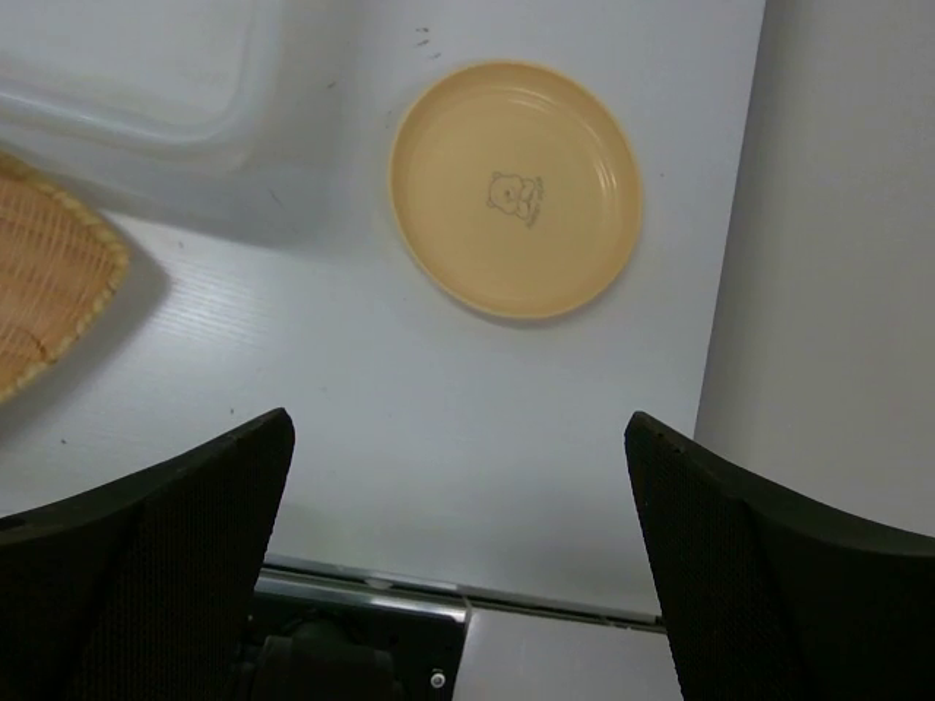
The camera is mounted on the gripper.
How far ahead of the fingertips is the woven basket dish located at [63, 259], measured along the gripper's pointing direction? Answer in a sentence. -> Along the tool axis, the woven basket dish located at [63, 259] sits beyond the tool tip by 18.6 cm.
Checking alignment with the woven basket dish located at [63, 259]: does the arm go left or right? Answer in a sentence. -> From the hand's current position, the woven basket dish located at [63, 259] is to the left.
